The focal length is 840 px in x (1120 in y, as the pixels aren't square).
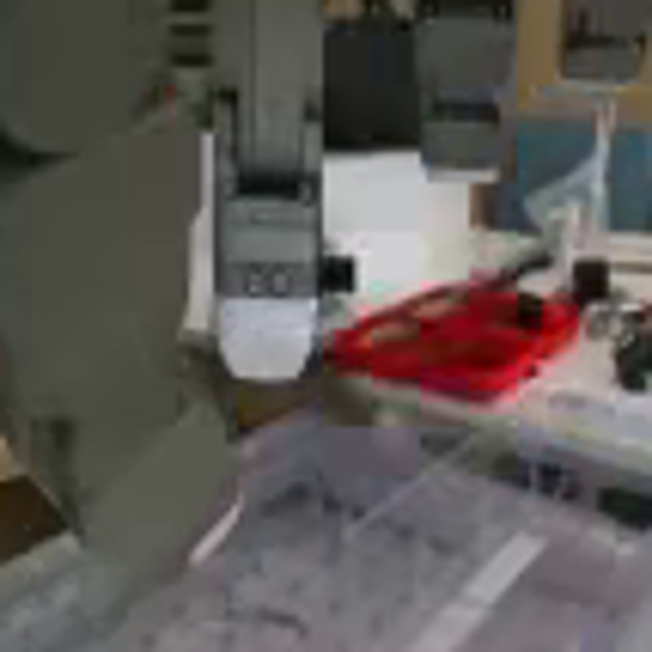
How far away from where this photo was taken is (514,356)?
3.024ft

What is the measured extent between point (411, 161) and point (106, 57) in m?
1.310

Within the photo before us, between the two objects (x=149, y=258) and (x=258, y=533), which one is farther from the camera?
(x=258, y=533)

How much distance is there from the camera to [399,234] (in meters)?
1.350

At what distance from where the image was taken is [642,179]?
250.9 centimetres

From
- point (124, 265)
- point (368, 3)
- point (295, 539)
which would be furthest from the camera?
point (368, 3)

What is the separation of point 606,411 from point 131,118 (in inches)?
16.41

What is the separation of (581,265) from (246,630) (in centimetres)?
88.2

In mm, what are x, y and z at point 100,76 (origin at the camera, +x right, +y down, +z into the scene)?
(-18, -15, 72)

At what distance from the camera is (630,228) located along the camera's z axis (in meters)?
2.544

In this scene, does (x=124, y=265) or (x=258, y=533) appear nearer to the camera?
(x=124, y=265)

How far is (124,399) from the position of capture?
9.1cm

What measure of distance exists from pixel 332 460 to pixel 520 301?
547mm

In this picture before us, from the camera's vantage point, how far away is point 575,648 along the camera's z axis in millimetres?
340

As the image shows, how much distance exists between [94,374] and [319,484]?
462 millimetres

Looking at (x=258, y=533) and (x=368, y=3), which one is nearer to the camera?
(x=258, y=533)

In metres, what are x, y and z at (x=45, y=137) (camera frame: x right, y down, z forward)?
(-0.023, -0.011, 0.071)

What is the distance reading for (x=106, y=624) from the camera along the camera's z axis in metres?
0.409

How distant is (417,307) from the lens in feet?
3.576

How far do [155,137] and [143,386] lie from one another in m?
0.022

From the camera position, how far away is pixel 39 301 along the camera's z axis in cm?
7.8

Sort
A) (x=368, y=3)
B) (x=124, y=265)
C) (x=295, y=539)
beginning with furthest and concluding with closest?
(x=368, y=3) > (x=295, y=539) > (x=124, y=265)

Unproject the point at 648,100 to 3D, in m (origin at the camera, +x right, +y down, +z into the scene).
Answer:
(1.069, -0.566, 2.685)
